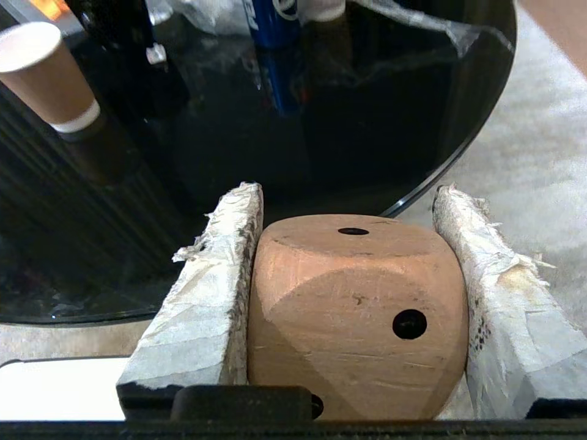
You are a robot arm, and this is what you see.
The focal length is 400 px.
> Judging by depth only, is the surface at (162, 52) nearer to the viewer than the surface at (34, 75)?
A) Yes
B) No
B
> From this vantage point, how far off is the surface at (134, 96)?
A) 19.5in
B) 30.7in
A
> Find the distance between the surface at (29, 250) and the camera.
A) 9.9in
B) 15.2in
B
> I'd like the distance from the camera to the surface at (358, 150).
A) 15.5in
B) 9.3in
A
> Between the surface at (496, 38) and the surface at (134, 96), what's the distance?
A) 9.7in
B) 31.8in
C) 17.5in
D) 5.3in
C
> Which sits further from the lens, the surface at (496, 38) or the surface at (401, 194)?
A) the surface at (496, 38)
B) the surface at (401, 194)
A
